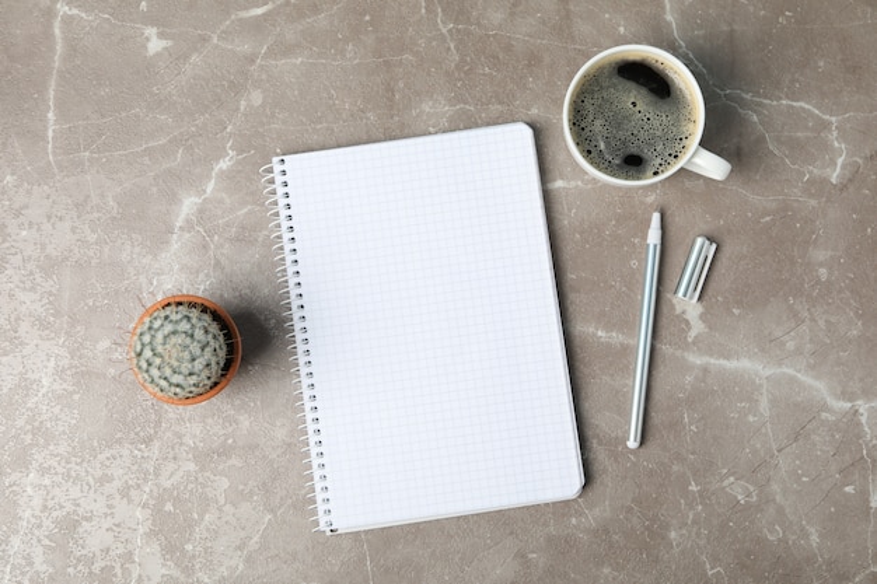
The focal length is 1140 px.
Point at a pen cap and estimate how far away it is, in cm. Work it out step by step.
Location: (695, 269)
Edges: (685, 299), (706, 238)
Apparent size = √((706 - 685)² + (299 - 238)²) = 65 px
Physical size ≈ 3.6 cm
Distance from the camera = focal length × physical size / apparent size = 1140 × 3.6 / 65 = 63.1 cm
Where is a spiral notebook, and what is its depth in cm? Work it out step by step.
Location: (426, 328)
Edges: (398, 140), (451, 516)
Apparent size = √((451 - 398)² + (516 - 140)²) = 380 px
Physical size ≈ 21.2 cm
Distance from the camera = focal length × physical size / apparent size = 1140 × 21.2 / 380 = 63.6 cm
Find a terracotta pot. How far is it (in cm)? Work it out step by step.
Location: (226, 332)
Edges: (135, 377), (234, 324)
Apparent size = √((234 - 135)² + (377 - 324)²) = 112 px
Physical size ≈ 6.1 cm
Distance from the camera = focal length × physical size / apparent size = 1140 × 6.1 / 112 = 62.1 cm
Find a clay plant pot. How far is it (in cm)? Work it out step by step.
Location: (184, 349)
Edges: (130, 366), (238, 332)
Apparent size = √((238 - 130)² + (366 - 332)²) = 113 px
Physical size ≈ 5.8 cm
Distance from the camera = focal length × physical size / apparent size = 1140 × 5.8 / 113 = 58.5 cm
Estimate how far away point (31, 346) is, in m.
0.643
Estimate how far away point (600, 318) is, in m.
0.643
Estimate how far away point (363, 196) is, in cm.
63.8
